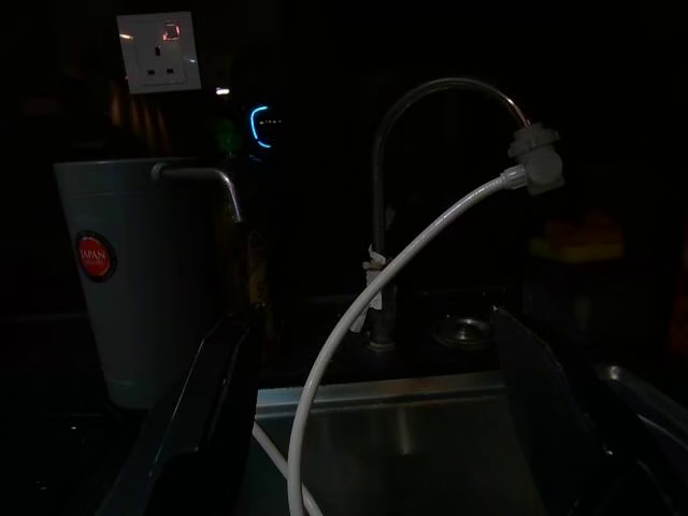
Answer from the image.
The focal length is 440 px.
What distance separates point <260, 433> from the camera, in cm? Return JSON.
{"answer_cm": 44.7}

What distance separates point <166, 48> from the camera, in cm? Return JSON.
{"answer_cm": 48.8}

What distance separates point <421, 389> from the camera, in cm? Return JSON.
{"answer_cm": 47.0}

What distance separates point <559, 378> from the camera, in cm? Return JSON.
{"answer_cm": 7.7}

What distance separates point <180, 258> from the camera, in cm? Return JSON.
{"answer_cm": 41.3}

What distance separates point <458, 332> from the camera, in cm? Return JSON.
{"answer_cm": 52.4}

